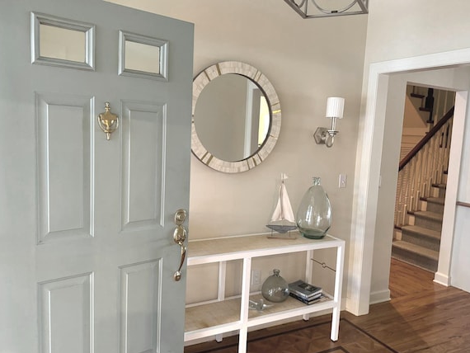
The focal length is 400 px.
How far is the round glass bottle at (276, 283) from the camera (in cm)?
282.6
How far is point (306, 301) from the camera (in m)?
2.891
